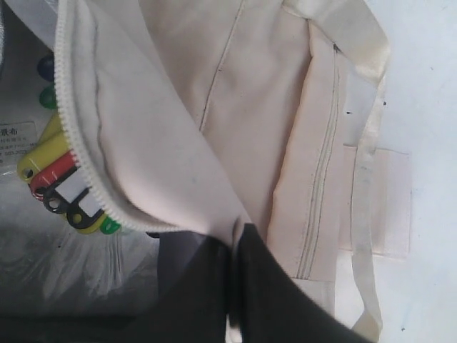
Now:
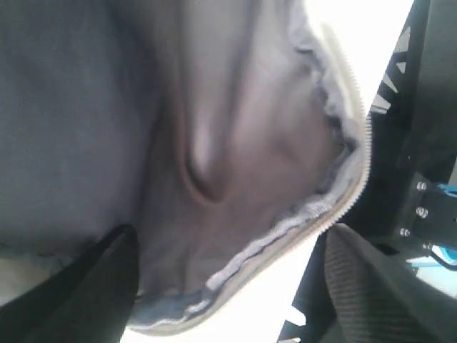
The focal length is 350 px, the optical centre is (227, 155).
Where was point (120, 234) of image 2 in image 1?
on the gripper
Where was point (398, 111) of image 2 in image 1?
out of view
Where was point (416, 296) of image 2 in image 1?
on the gripper
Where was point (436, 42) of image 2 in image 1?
out of view
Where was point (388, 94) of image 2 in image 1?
out of view
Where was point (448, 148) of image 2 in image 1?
out of view
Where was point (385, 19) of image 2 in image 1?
out of view
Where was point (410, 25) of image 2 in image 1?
out of view
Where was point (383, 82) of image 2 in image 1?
out of view
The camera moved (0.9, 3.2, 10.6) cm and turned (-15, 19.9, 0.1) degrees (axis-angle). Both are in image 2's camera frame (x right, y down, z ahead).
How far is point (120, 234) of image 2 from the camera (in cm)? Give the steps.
In image 1: it moves with the camera, so can't triangulate
Depth by eye ≈ 10.5 cm
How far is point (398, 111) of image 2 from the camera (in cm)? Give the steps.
In image 1: out of view, so can't triangulate
Depth by eye ≈ 48.5 cm
